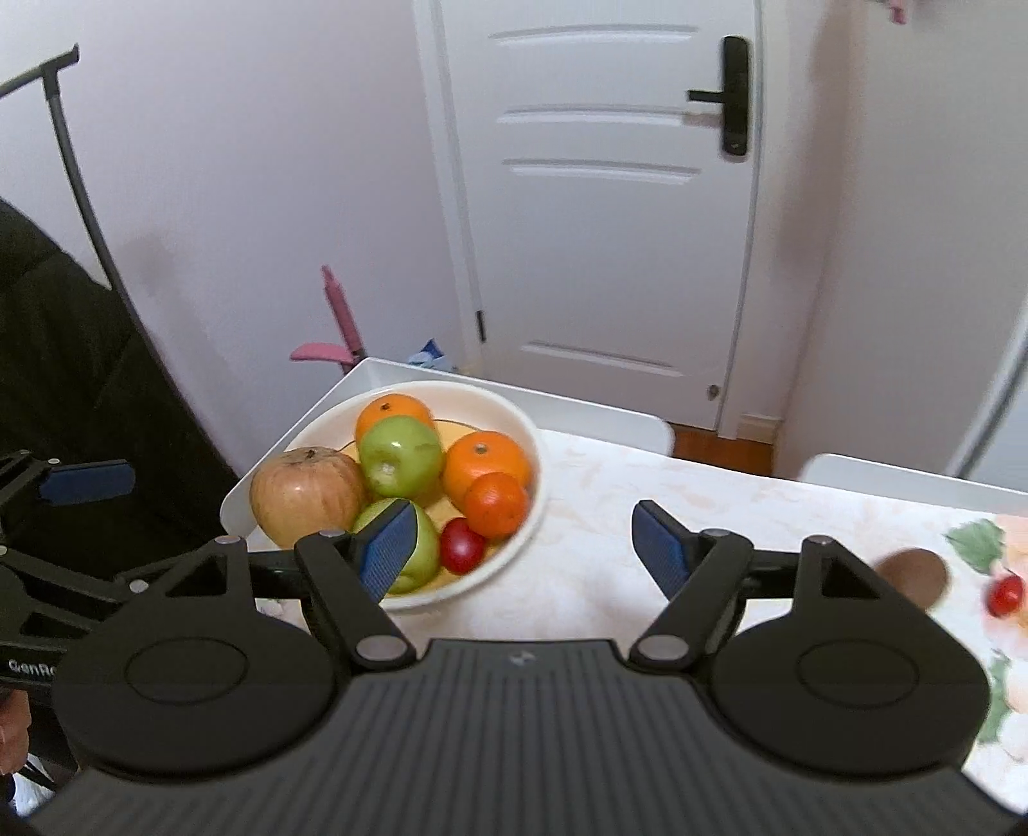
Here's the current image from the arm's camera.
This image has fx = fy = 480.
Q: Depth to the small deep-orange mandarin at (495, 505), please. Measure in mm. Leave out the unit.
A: 268
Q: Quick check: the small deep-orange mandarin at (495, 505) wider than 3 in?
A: No
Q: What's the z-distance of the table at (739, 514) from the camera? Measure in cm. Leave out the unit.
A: 30.3
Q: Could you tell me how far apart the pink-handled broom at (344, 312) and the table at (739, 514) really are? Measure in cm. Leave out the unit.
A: 47.4
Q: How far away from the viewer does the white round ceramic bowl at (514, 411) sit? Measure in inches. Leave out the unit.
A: 14.1
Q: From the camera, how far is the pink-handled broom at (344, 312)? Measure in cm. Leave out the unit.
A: 54.4
